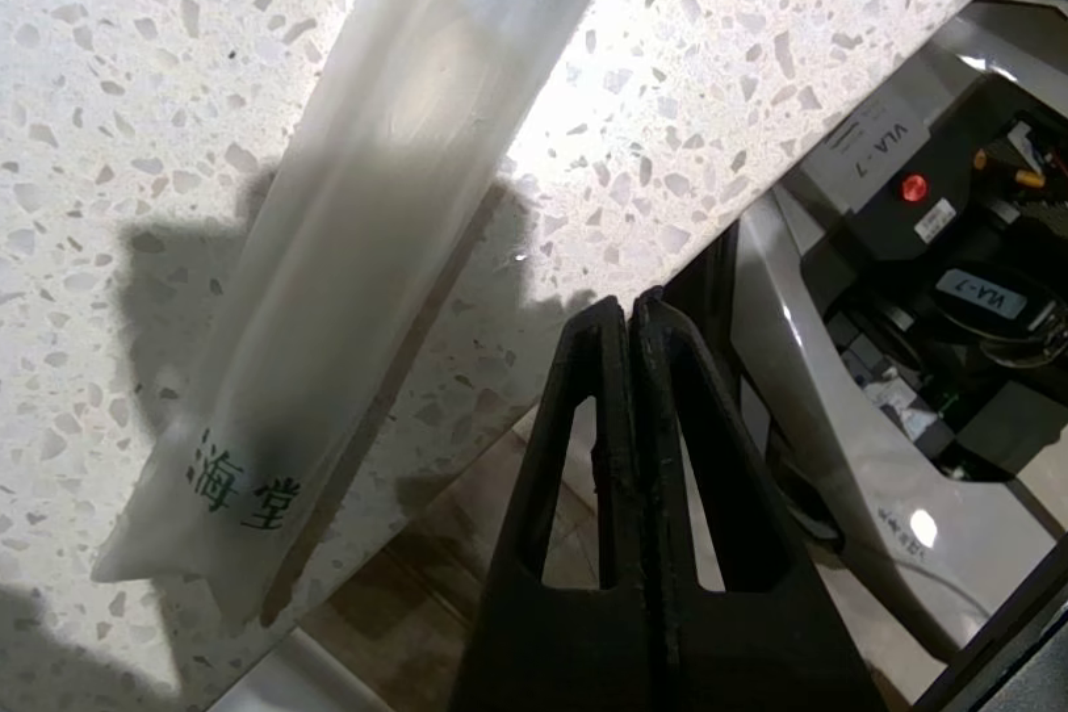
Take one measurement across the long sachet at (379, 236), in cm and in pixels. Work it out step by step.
Real span ≈ 3.2 cm
Endpoints: (274, 183), (445, 270)
Apparent span = √((445 − 274)² + (270 − 183)²) = 192 px
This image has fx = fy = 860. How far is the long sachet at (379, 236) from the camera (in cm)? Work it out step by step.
Distance = focal length × real span / apparent span = 860 × 3.2 / 192 = 14.3 cm
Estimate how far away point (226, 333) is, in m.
0.148
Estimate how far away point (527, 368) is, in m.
0.162
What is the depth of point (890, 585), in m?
1.028
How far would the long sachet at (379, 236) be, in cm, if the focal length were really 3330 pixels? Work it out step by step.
Distance = focal length × real span / apparent span = 3330 × 3.2 / 192 = 55.5 cm
